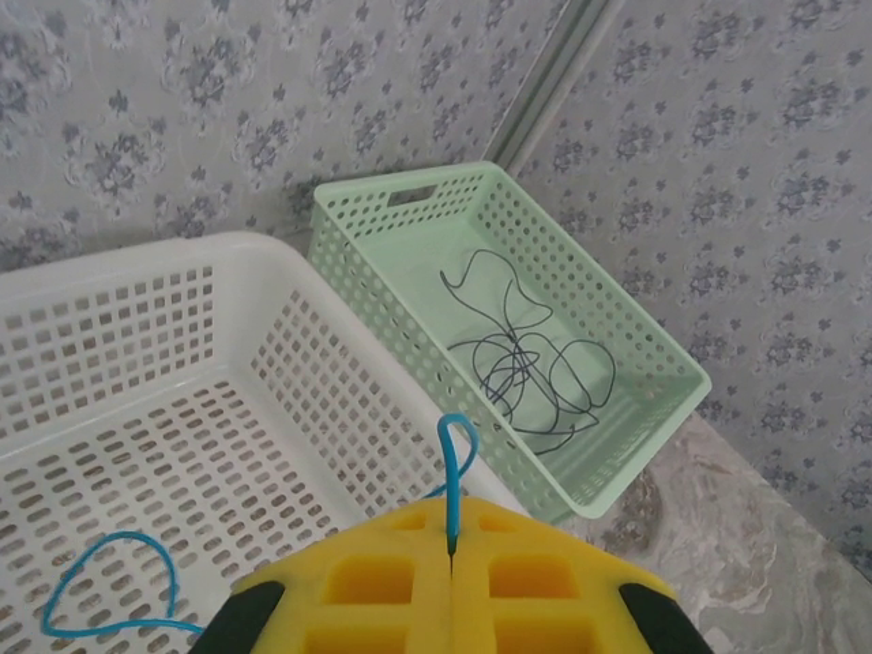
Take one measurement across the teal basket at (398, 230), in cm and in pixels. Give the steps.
True span ≈ 33.6 cm
Edge pixels: (363, 179), (642, 468)
Span in pixels = √((642 - 363)² + (468 - 179)²) = 402 px
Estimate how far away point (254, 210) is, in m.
0.48
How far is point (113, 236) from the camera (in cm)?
39.5
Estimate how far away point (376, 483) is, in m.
0.35
